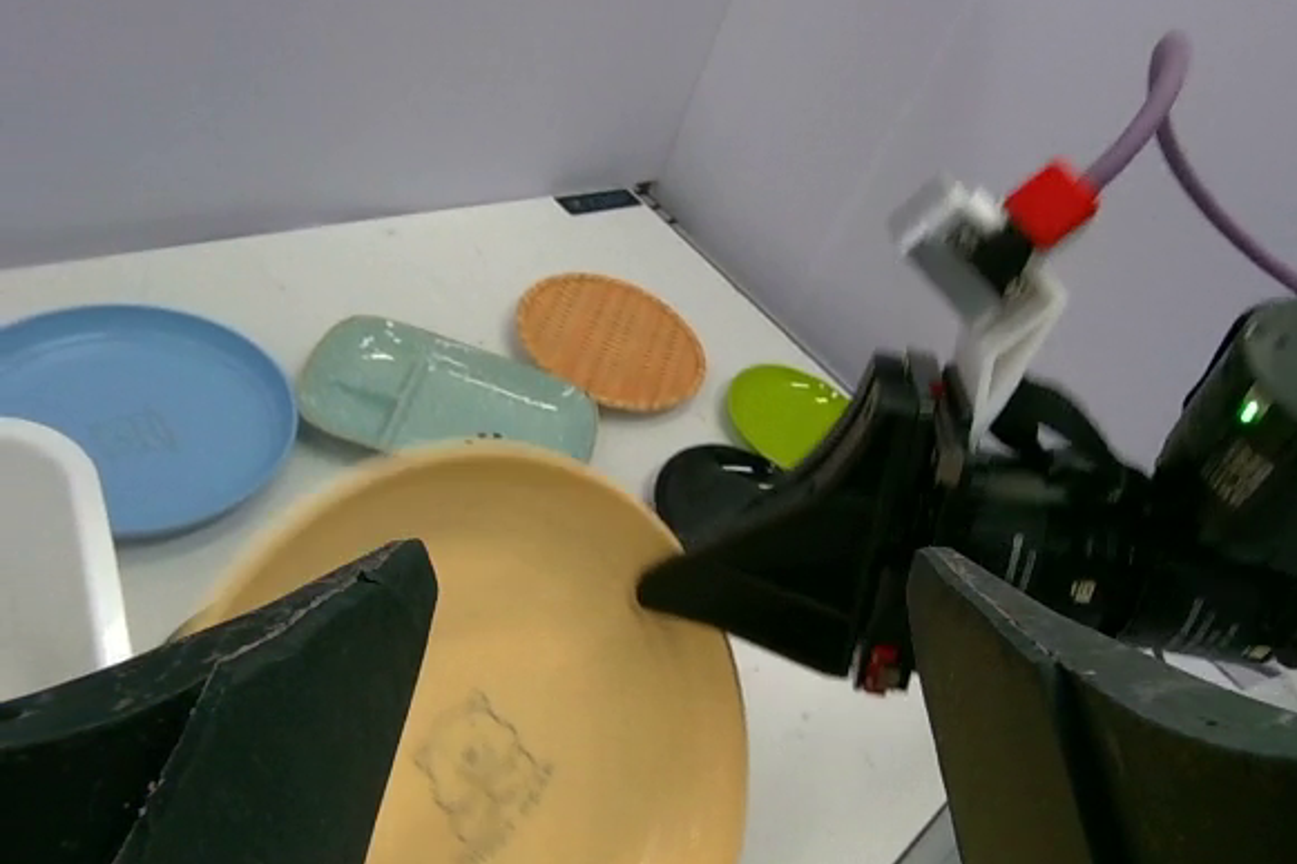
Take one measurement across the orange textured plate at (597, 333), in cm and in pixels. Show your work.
Actual span ≈ 17.7 cm
Opposite edges: (529, 290), (695, 391)
Apparent span = √((695 - 529)² + (391 - 290)²) = 194 px
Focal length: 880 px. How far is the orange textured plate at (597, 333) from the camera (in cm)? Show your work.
Distance = focal length · actual span / apparent span = 880 · 17.7 / 194 = 80.3 cm
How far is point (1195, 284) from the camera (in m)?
0.721
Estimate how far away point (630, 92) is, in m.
0.926
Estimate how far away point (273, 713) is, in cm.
9.7
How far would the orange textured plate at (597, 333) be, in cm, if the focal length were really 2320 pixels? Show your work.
Distance = focal length · actual span / apparent span = 2320 · 17.7 / 194 = 211.7 cm
